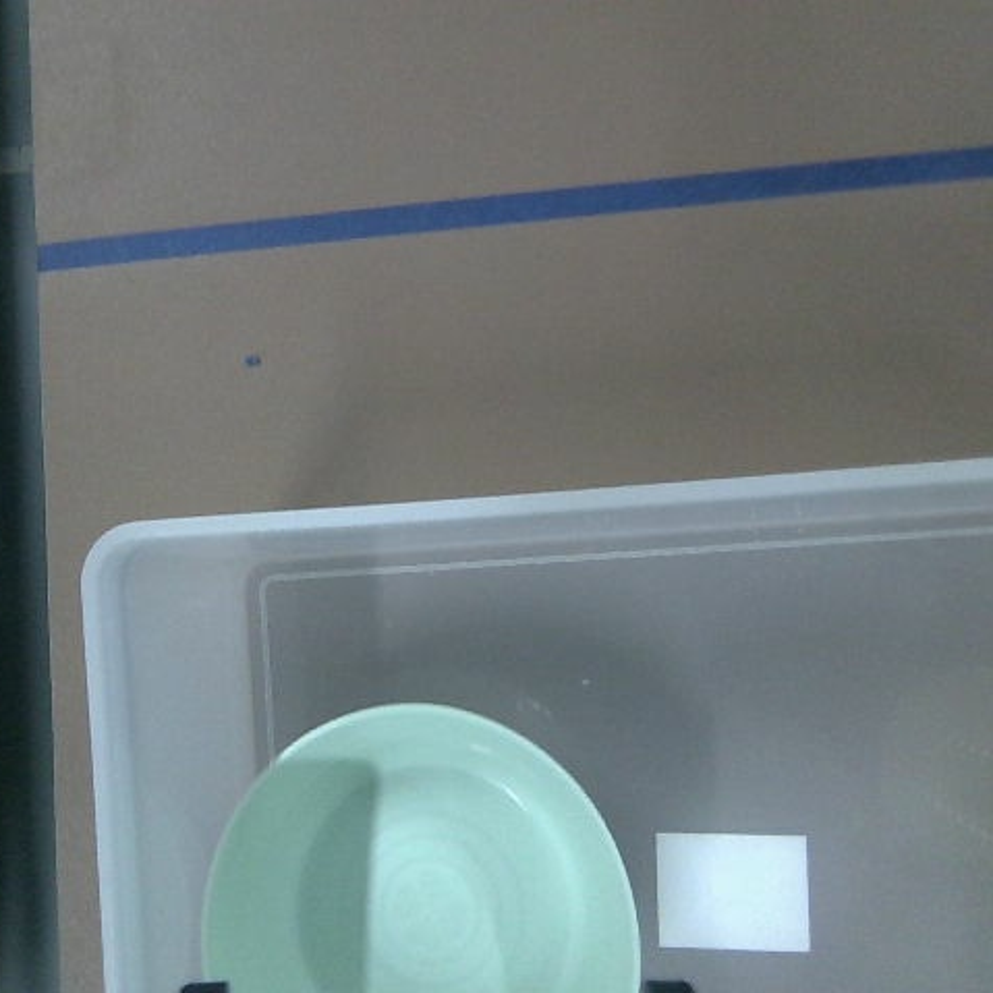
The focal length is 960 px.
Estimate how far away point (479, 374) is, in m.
0.322
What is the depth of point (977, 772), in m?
0.290
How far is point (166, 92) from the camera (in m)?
0.343
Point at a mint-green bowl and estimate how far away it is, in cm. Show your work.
Position in the image: (415, 848)
Edges: (218, 848), (616, 848)
Size in the image = 616 - 218 = 398 px
Physical size ~ 11.0 cm
Depth = focal length * physical size / size in the image = 960 * 11.0 / 398 = 26.5 cm
